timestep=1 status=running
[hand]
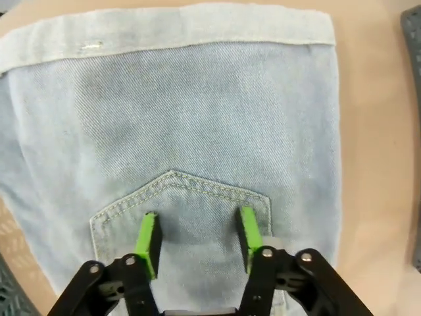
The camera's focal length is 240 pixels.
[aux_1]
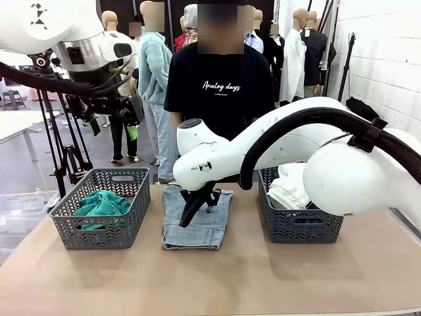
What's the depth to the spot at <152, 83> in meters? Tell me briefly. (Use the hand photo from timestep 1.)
About 0.120 meters.

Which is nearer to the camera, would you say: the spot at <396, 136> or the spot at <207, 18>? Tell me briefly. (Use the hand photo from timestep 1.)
It's the spot at <207, 18>.

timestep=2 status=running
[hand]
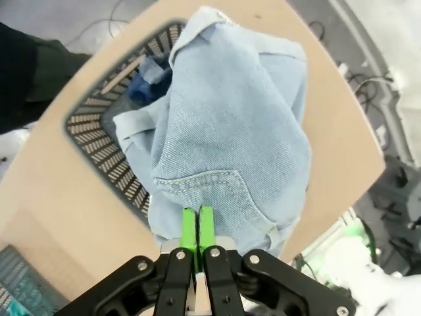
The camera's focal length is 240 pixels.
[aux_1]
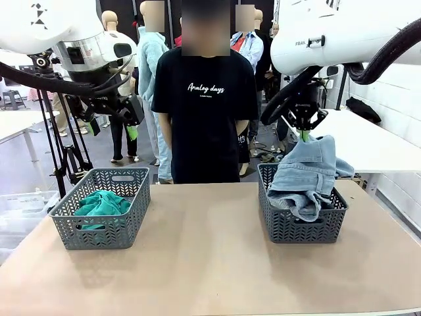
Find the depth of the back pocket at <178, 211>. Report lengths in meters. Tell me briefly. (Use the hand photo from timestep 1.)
0.142 meters.

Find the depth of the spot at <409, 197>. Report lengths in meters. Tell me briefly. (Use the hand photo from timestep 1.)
It's about 0.169 meters away.

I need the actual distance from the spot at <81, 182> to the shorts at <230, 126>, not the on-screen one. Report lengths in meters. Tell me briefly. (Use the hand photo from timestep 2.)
Roughly 0.391 meters in a straight line.

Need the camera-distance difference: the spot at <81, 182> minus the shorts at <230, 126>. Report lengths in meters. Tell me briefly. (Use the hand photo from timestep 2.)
It's 0.283 meters deeper.

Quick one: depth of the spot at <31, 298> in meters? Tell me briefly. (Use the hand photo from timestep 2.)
Around 0.381 meters.

